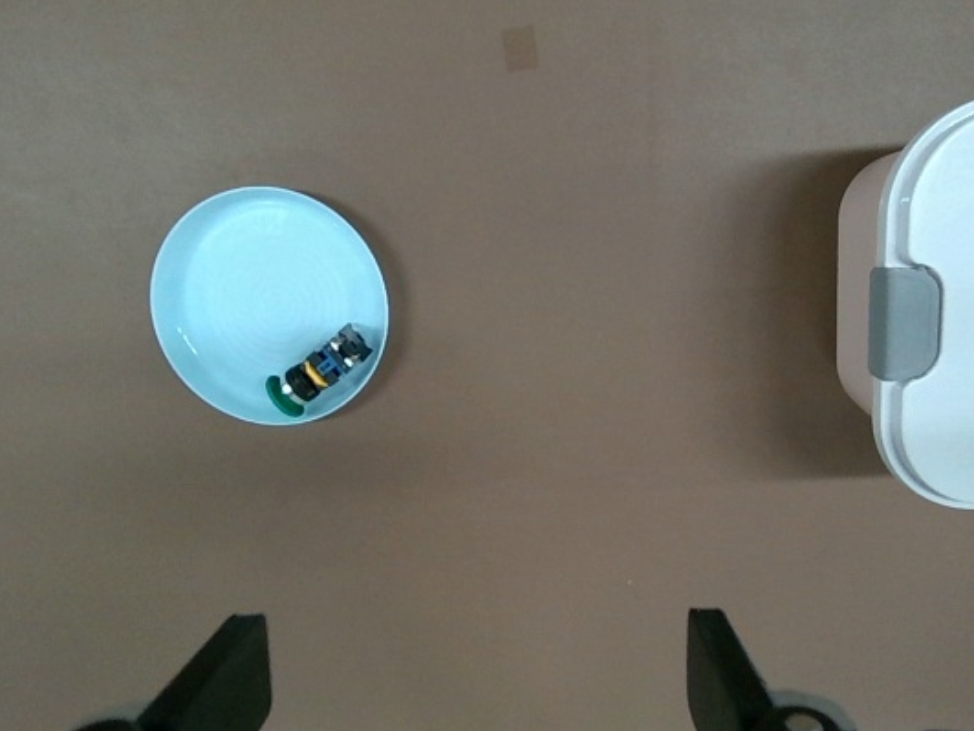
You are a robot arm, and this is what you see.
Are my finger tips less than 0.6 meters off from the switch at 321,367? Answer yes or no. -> Yes
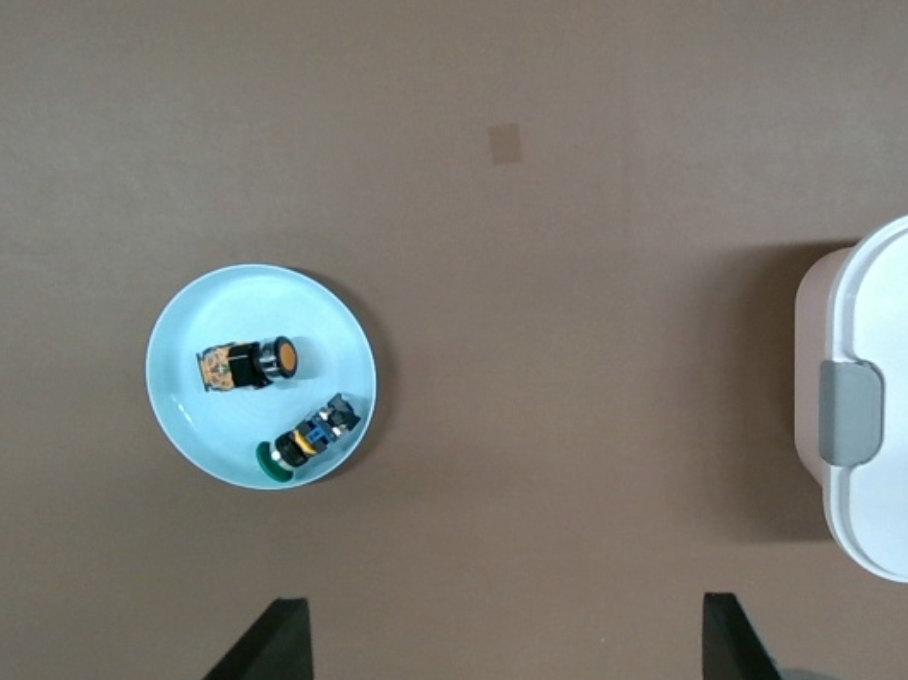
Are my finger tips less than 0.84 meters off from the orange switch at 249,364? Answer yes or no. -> Yes
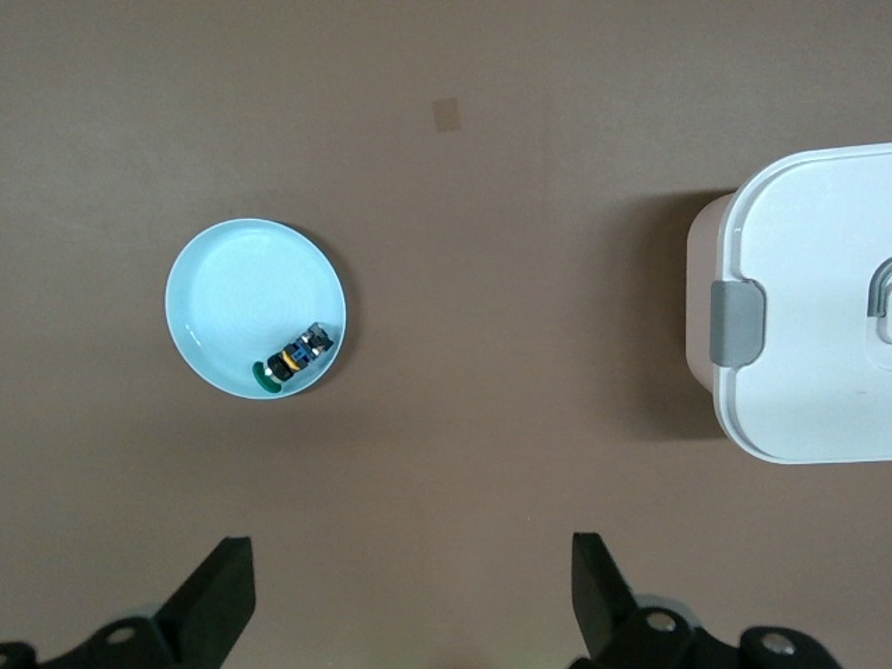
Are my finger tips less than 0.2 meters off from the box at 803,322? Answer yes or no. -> No
